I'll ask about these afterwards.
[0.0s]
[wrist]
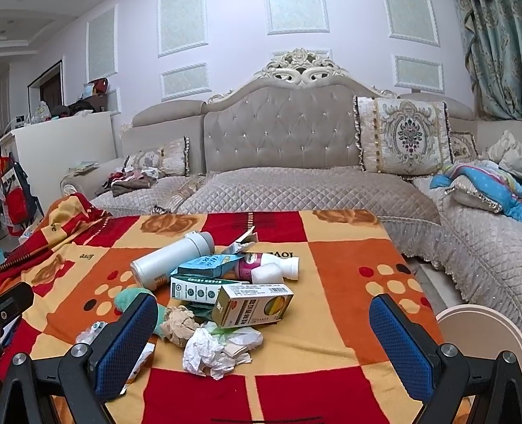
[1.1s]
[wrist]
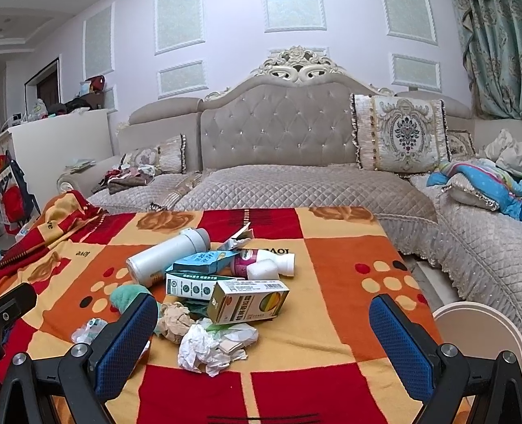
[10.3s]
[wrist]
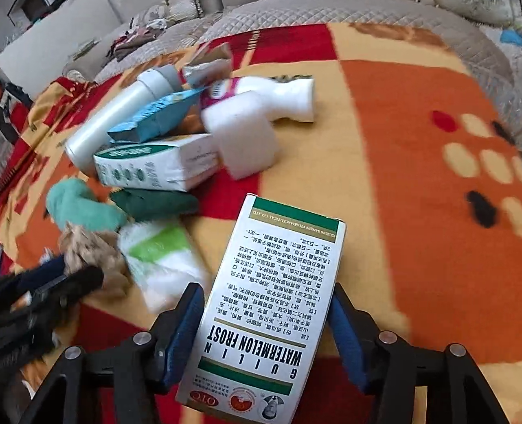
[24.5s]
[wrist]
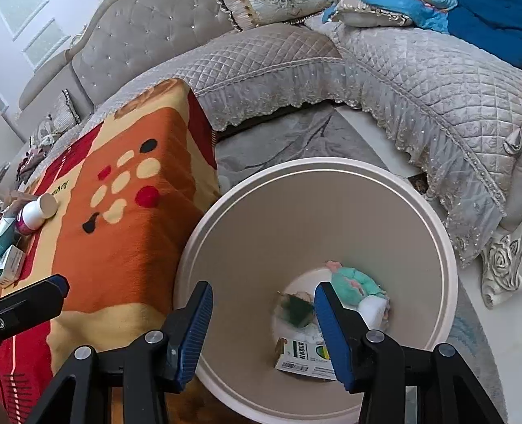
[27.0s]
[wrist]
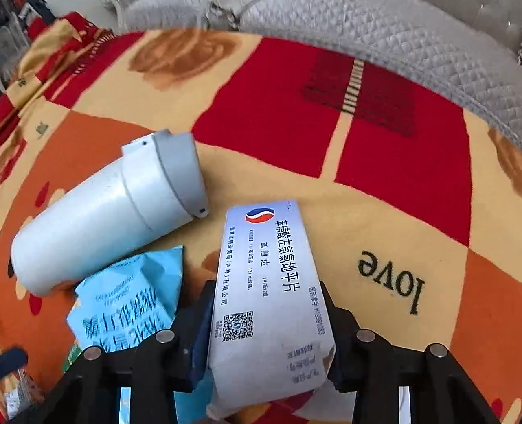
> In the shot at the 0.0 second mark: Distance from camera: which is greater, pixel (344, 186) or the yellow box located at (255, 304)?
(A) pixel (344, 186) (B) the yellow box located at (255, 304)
A
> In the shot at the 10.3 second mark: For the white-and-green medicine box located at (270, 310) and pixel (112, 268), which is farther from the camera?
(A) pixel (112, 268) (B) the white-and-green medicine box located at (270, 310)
A
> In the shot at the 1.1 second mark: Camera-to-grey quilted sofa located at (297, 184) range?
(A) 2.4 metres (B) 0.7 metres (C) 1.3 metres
C
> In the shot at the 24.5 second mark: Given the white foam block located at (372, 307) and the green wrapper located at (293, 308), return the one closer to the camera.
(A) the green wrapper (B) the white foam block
B
